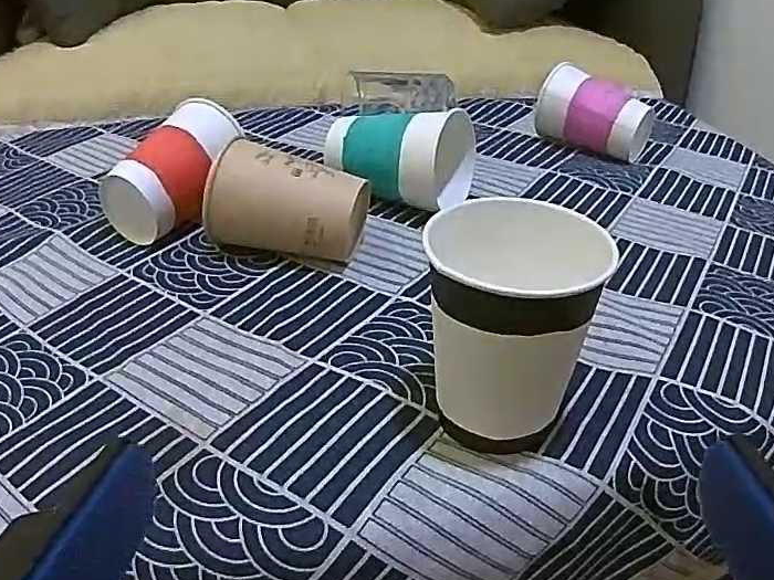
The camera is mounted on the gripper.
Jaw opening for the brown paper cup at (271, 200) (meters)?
roughly 0.057 metres
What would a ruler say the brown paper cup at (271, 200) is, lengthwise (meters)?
roughly 0.095 metres
